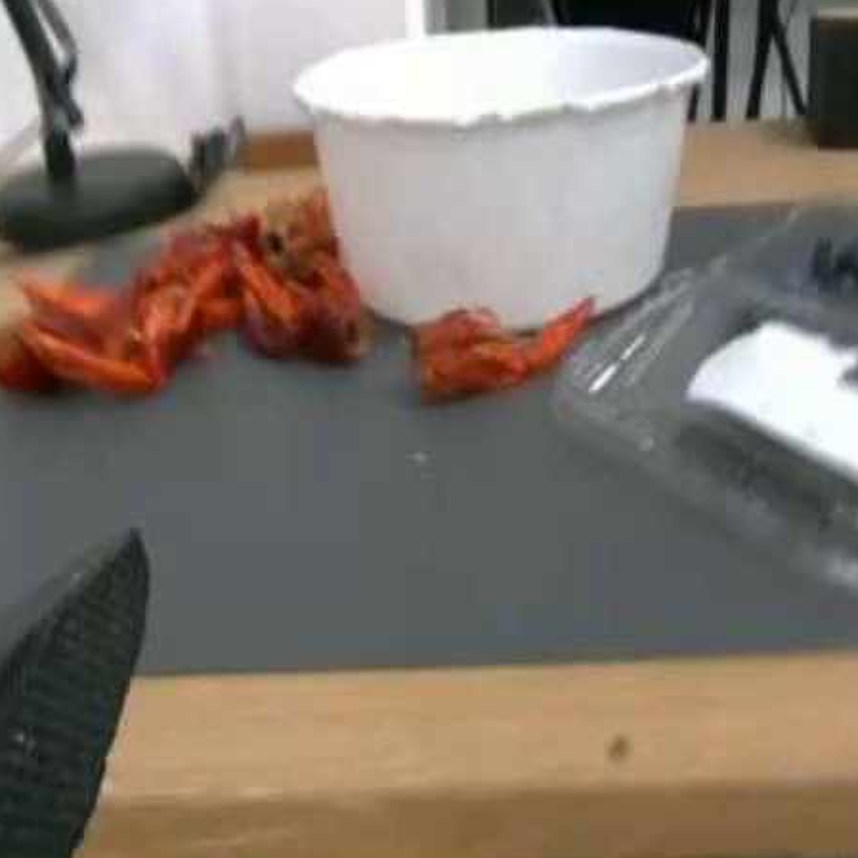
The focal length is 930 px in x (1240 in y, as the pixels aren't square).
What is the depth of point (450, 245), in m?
0.45
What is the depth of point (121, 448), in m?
0.41
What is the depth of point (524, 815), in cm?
24.8
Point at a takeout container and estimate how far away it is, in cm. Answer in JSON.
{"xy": [505, 161], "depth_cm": 43.0}
